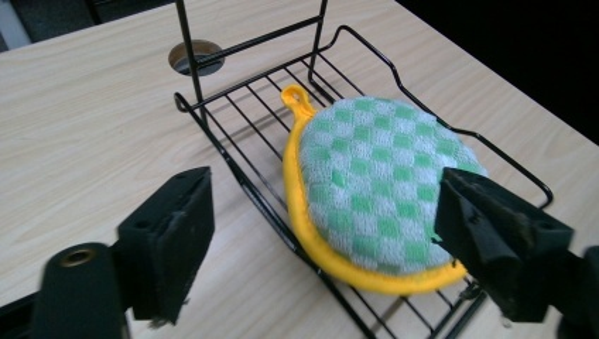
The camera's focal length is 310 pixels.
From where this photo was taken, how far away is the surface at (232,51)? -> Roughly 19.7 cm.
depth of the surface at (157,302) -> It's about 6.4 cm away.
Which is the closer of the two, the surface at (51,79) or the surface at (373,160)? -> Closer: the surface at (373,160)
How far off is the surface at (71,208) from whoever took this picture? -> The depth is 19.5 cm.
Could you check which is nearer to the camera, the surface at (303,242) or the surface at (321,20)? -> Closer: the surface at (303,242)
